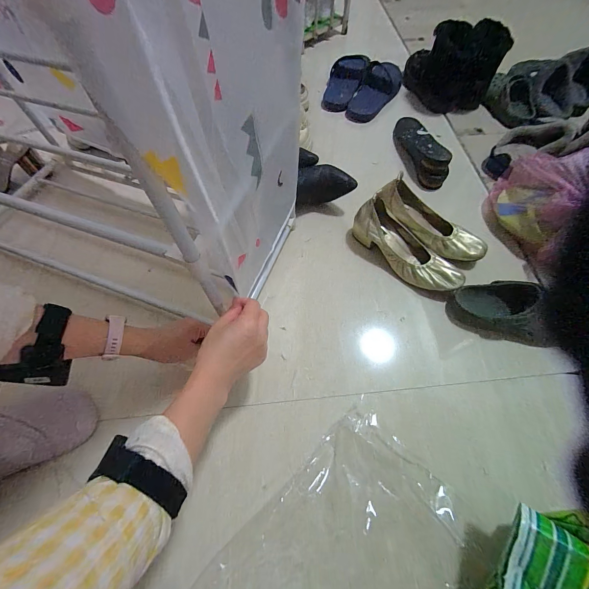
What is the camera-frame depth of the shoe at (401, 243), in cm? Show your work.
Edges: (359, 207), (452, 291)
True size across the line of sight ≈ 24.2 cm
Size in the image = √((452 - 359)² + (291 - 207)²) = 125 px
Focal length ≈ 280 px
Distance = focal length · true size / size in the image = 280 · 24.2 / 125 = 54.2 cm
